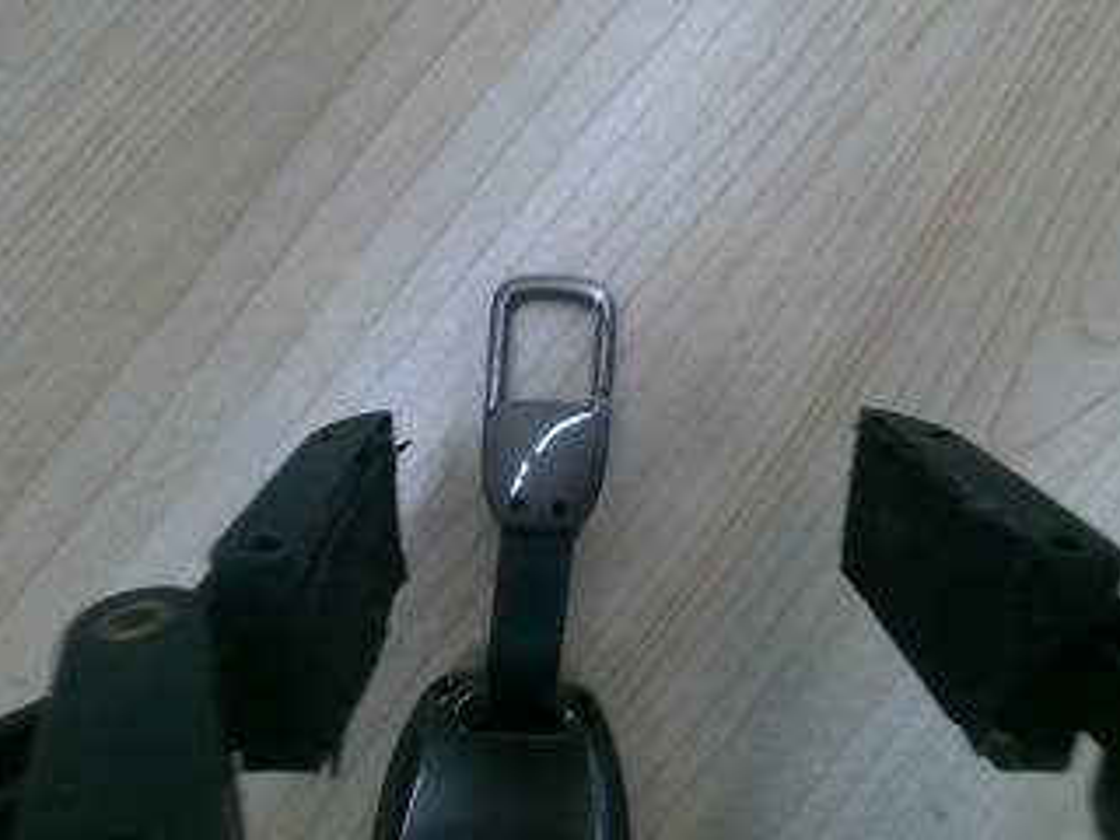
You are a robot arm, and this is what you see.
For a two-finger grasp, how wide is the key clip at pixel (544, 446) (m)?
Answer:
approximately 0.020 m
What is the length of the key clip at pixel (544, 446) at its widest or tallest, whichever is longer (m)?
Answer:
approximately 0.043 m
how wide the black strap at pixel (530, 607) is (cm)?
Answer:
approximately 1.1 cm
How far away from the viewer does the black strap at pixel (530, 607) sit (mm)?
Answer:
approximately 118 mm
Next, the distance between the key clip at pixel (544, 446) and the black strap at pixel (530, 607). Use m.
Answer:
approximately 0.025 m
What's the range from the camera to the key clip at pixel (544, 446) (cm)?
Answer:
approximately 11.9 cm
